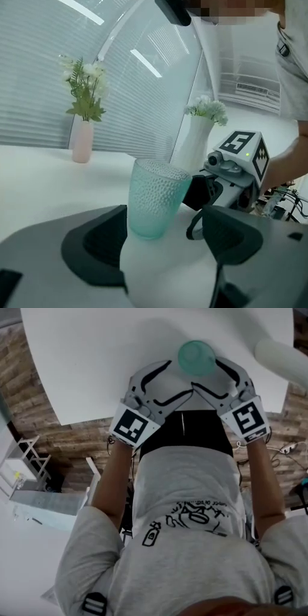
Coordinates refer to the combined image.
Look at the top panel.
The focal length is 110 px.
(1) Could you estimate how far the pink vase at (81, 140) is from the camera in cm? No need to be exact. Digits only.
Solution: 29
(2) Give me the depth of the surface at (242, 73). I need it in cm. No need to be exact. Digits only.
Solution: 203
(3) I wonder if the surface at (172, 152) is further away from the camera than the surface at (100, 167). (Y/N)
Solution: Y
(4) what depth is the surface at (101, 178) at
I need it in cm. No need to be exact. Digits only.
Solution: 26
(5) Please verify whether the lens is less than 40 cm from the surface at (90, 147). (Y/N)
Solution: Y
(6) How much distance separates the camera from the surface at (238, 186) in cm? No need to be exact. Digits only.
Solution: 12
(7) Tell me the distance from the viewpoint to the surface at (98, 144). I need it in cm. No need to be exact. Digits only.
Solution: 58
